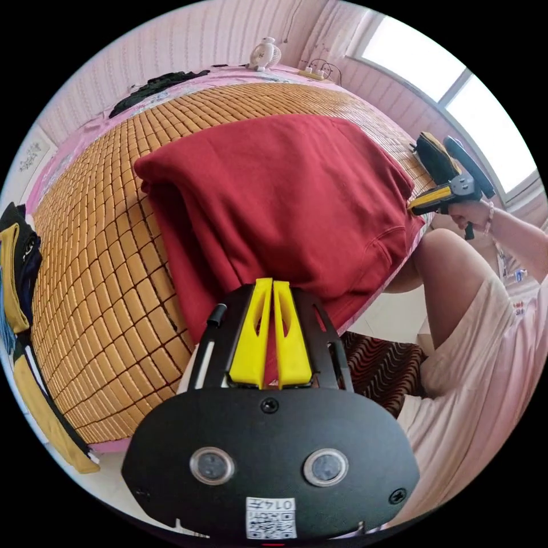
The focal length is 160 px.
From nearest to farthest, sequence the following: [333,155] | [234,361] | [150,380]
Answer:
[234,361], [150,380], [333,155]

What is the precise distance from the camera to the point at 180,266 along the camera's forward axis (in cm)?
16.4

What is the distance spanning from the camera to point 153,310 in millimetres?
166

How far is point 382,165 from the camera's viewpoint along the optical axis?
0.246 meters

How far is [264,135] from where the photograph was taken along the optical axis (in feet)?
0.589

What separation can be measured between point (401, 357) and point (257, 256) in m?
0.379

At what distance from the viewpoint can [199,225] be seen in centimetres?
15.2

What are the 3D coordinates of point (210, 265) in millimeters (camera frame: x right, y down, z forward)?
(-67, -15, 158)

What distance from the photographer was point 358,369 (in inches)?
13.06

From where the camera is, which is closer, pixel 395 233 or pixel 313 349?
pixel 313 349

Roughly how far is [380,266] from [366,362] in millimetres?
267

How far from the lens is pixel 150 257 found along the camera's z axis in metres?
0.177

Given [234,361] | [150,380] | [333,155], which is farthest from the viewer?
[333,155]

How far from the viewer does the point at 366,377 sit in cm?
29.9

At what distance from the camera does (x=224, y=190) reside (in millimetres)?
154

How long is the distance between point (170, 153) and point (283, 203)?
0.529 feet

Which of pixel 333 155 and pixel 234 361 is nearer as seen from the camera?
pixel 234 361

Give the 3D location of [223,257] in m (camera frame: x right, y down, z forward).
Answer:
(-0.051, -0.022, 0.155)

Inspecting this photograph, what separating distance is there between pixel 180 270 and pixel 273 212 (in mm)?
124

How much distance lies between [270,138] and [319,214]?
0.137 m

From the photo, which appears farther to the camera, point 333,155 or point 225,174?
point 333,155

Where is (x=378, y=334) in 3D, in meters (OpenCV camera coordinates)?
(0.649, 0.341, 0.853)

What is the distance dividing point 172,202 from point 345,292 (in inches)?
10.18
